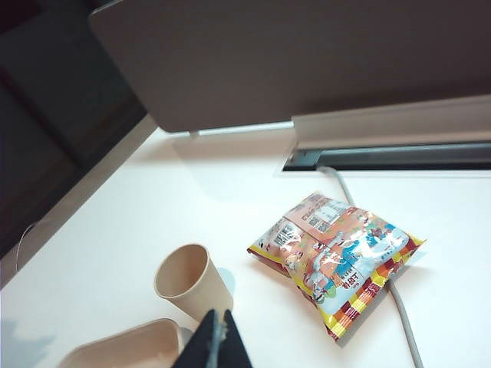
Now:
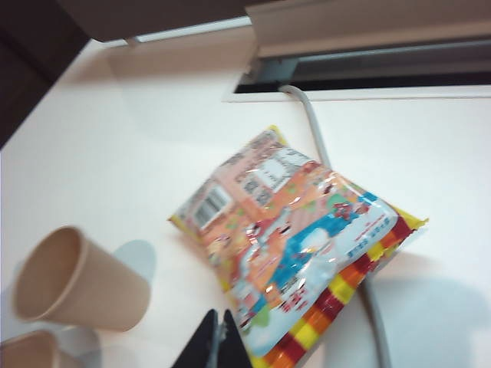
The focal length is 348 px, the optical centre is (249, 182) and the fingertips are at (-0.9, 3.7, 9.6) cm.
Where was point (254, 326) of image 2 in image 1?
[326, 298]
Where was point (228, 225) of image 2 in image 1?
[299, 245]
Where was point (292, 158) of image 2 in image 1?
[340, 205]
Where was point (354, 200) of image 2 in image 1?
[382, 227]
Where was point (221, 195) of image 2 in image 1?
[292, 227]
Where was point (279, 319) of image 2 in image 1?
[342, 293]
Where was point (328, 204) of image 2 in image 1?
[366, 229]
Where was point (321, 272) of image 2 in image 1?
[366, 267]
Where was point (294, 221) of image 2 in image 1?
[346, 238]
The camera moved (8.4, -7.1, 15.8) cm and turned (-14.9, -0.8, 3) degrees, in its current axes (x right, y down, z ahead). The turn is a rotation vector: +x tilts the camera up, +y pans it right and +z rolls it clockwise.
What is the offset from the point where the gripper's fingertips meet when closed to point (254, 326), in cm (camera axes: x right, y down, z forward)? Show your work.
Match in image 1: (326, 298)
Lens distortion: small
Corrected for the turn = (326, 298) rotated by (14.9, 0.8, -3) degrees = (331, 200)
Parallax in y = 200 - 326 = -126 px
Pixels from centre = 200 - 182 = 18 px
Depth = (focal length * move down - pixels from centre * move ahead) / parallax = (348 * (-7.1) - 18 * 15.8) / (-126) = (-2470.8 - 284.4) / (-126) = -2755.2 / (-126) = 21.9 cm
Right of the camera = (x - centre x) * depth / focal length = (254 - 249) * 21.9 / 348 = 0.3 cm
Down from the camera = (y - centre y) * depth / focal length = (326 - 182) * 21.9 / 348 = 9.1 cm
From the fingertips = (right, down, depth) - fingertips = (0.3, 9.1, 21.9) - (-0.9, 3.7, 9.6) = (1.2, 5.4, 12.3) cm
If I closed now, would that point be between the fingertips? no
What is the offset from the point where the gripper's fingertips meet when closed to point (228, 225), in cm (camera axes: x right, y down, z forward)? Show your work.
Match in image 1: (299, 245)
Lens distortion: small
Corrected for the turn = (299, 245) rotated by (14.9, 0.8, -3) degrees = (304, 151)
Parallax in x = 304 - 228 = 76 px
Pixels from centre = 304 - 249 = 55 px
Depth = (focal length * move right - pixels from centre * move ahead) / parallax = (348 * 8.4 - 55 * 15.8) / 76 = (2923.2 - 869) / 76 = 2054.2 / 76 = 27.0 cm
Right of the camera = (x - centre x) * depth / focal length = (228 - 249) * 27.0 / 348 = -1.6 cm
Down from the camera = (y - centre y) * depth / focal length = (225 - 182) * 27.0 / 348 = 3.3 cm
From the fingertips = (right, down, depth) - fingertips = (-1.6, 3.3, 27.0) - (-0.9, 3.7, 9.6) = (-0.7, -0.4, 17.4) cm
If I closed now, would that point be between the fingertips? no
